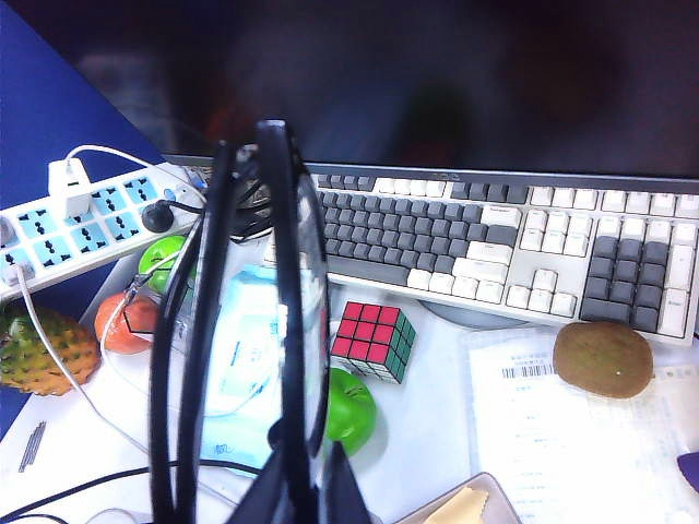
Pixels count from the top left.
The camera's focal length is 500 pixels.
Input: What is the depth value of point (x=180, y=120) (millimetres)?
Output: Around 437 millimetres
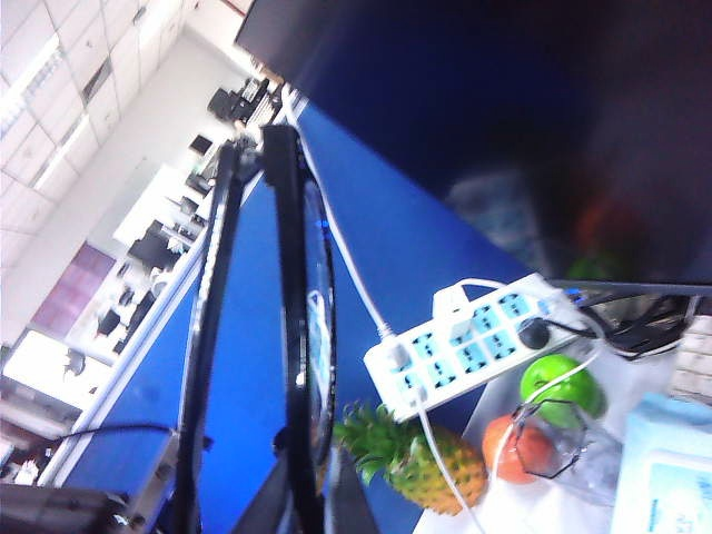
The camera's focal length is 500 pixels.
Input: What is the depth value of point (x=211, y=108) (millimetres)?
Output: Around 5151 millimetres
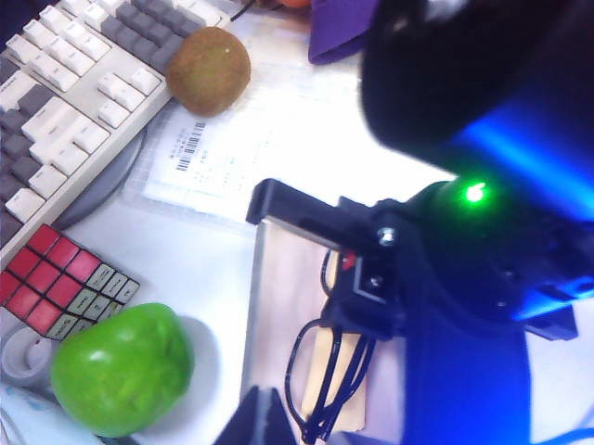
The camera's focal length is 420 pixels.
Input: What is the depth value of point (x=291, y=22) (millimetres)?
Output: Around 400 millimetres
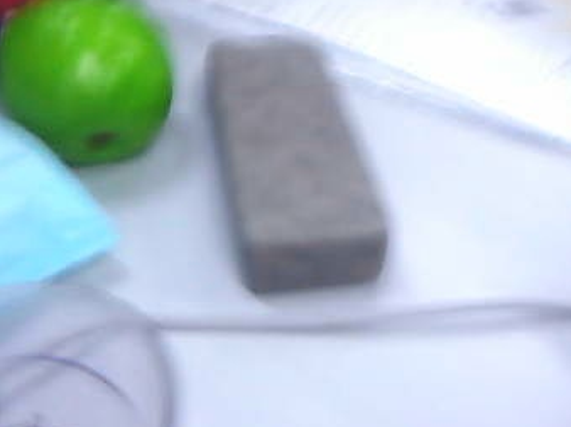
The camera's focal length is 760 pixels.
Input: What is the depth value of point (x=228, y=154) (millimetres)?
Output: Around 355 millimetres
